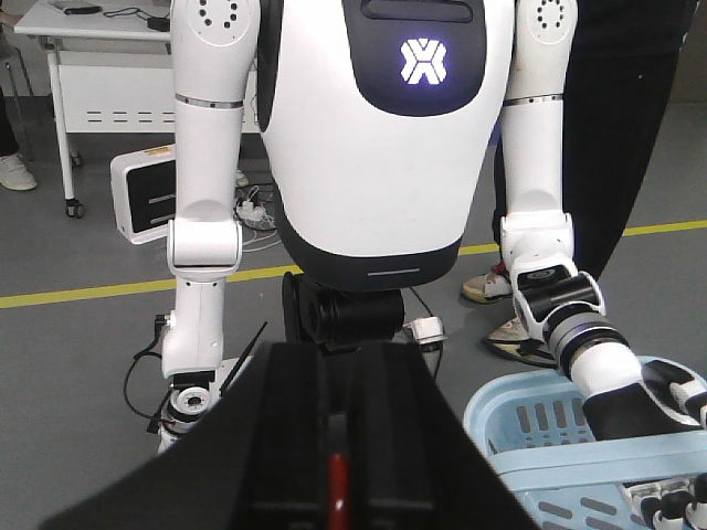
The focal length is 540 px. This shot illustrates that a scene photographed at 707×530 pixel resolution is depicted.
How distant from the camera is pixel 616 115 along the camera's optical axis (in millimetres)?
1129

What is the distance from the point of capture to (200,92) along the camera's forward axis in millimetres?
640

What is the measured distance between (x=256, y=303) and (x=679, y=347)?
60.21 inches

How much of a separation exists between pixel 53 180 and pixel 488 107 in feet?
8.123

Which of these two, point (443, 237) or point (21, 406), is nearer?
point (443, 237)

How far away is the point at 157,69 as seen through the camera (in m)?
2.193

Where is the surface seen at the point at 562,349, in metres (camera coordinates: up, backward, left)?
(-0.097, -0.486, -0.199)

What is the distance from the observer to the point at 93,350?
1694 mm

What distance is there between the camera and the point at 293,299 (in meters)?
1.036

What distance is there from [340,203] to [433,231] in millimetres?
137

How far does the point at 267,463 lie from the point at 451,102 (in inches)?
23.42

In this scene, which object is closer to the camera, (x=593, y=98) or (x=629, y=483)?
(x=629, y=483)

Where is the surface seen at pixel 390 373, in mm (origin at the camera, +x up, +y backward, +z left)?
(-25, -103, -10)

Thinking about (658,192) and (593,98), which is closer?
(593,98)

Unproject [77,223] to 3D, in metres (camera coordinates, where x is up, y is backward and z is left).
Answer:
(0.073, -2.300, 1.098)

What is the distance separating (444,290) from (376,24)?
164.1 centimetres

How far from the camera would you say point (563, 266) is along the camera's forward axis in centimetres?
58.5

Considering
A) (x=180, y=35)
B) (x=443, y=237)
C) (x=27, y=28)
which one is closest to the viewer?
(x=180, y=35)

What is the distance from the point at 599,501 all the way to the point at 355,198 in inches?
15.50

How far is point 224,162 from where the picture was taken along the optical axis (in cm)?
69.6

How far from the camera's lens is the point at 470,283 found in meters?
2.129

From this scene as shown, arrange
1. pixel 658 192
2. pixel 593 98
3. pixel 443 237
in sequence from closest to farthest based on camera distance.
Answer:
pixel 443 237 < pixel 593 98 < pixel 658 192

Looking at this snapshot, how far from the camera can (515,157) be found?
30.44 inches
